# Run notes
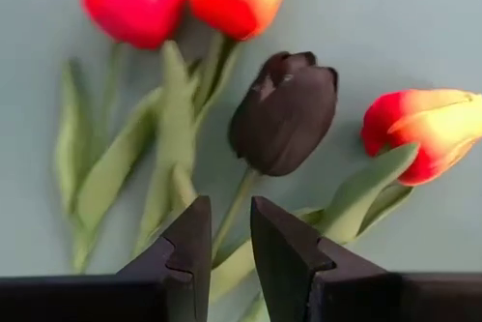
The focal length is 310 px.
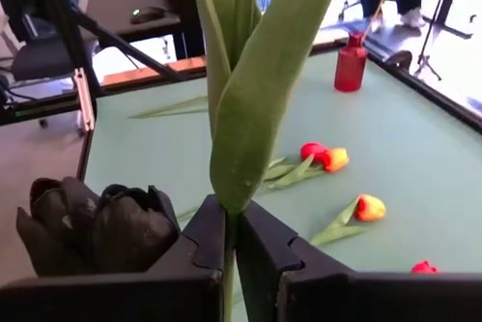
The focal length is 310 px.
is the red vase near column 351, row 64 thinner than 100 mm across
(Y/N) Y
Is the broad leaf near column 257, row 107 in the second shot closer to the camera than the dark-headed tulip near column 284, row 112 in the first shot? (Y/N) Y
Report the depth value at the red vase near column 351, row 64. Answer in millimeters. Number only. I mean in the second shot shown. 683
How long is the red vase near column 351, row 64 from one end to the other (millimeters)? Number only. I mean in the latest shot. 130
